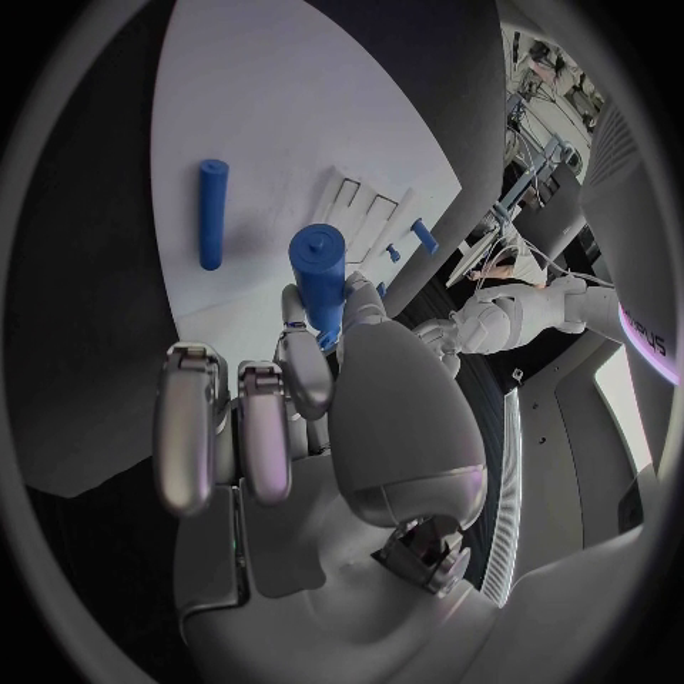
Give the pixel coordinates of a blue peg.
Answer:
[321, 275]

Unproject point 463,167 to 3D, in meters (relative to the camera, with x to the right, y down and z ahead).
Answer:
(0.200, -0.220, 0.215)

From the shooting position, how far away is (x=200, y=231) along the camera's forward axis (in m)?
0.08

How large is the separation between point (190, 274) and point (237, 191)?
0.06m

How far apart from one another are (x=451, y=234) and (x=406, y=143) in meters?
0.40

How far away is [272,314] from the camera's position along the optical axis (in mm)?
210

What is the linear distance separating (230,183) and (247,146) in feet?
0.06

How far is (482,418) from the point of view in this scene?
161.0 centimetres

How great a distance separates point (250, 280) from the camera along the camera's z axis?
0.15m

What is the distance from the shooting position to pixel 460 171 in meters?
0.22

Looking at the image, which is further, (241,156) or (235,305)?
(235,305)

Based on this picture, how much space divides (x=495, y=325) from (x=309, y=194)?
1.251 ft

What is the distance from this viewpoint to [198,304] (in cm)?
12.9

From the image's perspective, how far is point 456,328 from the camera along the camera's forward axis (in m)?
0.37

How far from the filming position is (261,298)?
179mm

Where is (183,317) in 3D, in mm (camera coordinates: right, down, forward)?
(-123, -16, 125)

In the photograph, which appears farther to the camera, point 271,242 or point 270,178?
point 271,242

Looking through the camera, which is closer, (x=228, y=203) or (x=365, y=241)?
(x=228, y=203)
